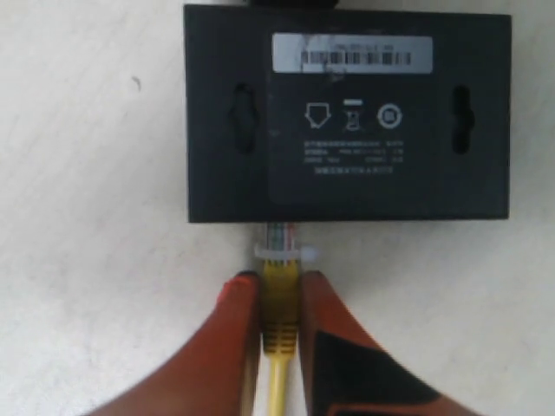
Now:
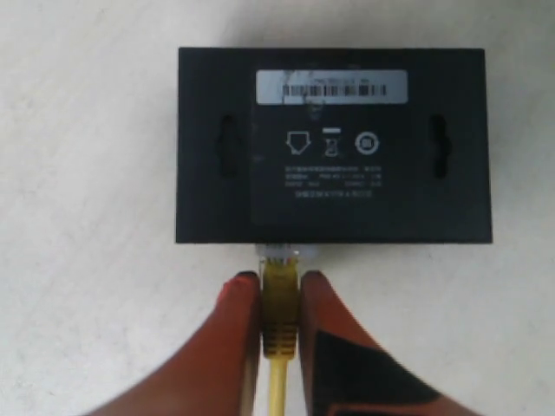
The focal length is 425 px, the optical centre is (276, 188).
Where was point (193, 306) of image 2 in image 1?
[161, 268]
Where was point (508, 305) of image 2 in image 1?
[506, 278]
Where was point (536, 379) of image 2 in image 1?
[530, 357]
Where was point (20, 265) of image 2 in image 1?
out of view
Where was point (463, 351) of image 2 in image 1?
[455, 325]
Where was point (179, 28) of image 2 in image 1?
out of view
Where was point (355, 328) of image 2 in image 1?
on the gripper
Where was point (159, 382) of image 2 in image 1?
on the gripper
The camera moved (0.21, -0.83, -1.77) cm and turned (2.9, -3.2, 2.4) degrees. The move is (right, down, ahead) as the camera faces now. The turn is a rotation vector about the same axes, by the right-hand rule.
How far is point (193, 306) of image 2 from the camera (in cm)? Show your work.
In image 1: (161, 268)
Lens distortion: small
Corrected for the turn = (161, 268) rotated by (-2.9, 3.2, -2.4) degrees = (189, 294)
Shift in y = 294 - 306 = -12 px
Pixels from centre = 294 - 188 = 106 px
Depth = (focal length · move down - pixels from centre · move ahead) / shift = (425 · (-0.83) - 106 · (-1.77)) / (-12) = (-352.75 - (-187.62)) / (-12) = -165.13 / (-12) = 13.8 cm
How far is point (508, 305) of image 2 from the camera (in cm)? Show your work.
In image 1: (506, 278)
Lens distortion: small
Corrected for the turn = (506, 278) rotated by (-2.9, 3.2, -2.4) degrees = (545, 293)
Shift in x = 545 - 508 = 37 px
Pixels from centre = 545 - 276 = 269 px
Depth = (focal length · move right - pixels from centre · move ahead) / shift = (425 · 0.21 - 269 · (-1.77)) / 37 = (89.25 - (-476.13)) / 37 = 565.38 / 37 = 15.3 cm
